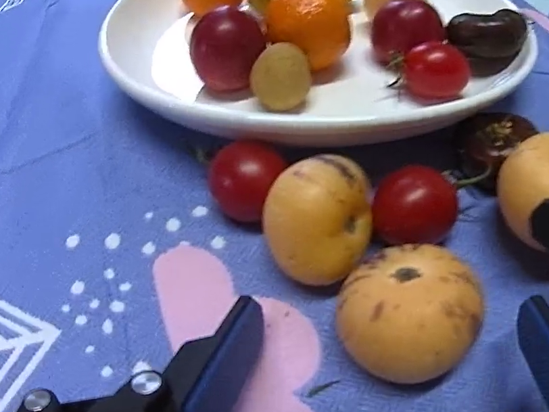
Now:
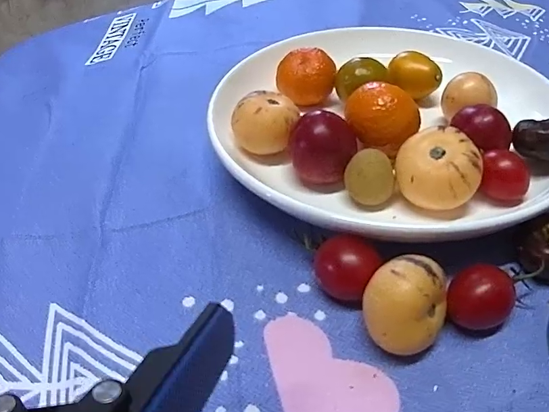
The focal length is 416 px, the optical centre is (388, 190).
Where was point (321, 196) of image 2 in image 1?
[225, 105]
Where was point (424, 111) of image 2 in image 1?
[351, 18]
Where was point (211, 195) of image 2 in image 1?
[104, 115]
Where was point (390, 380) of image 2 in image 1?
[306, 319]
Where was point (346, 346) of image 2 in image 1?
[250, 278]
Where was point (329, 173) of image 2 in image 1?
[235, 76]
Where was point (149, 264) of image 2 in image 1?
[34, 203]
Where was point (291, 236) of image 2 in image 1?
[187, 152]
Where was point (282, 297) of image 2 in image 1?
[174, 223]
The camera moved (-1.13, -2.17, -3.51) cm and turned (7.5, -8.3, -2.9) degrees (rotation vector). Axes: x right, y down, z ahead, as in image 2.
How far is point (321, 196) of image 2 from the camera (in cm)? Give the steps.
Same point in image 1: (225, 105)
Lens distortion: too large to triangulate
Depth by eye ~ 22.8 cm
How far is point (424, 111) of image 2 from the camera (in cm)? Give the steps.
Same point in image 1: (351, 18)
Lens distortion: too large to triangulate
Depth by eye ~ 30.9 cm
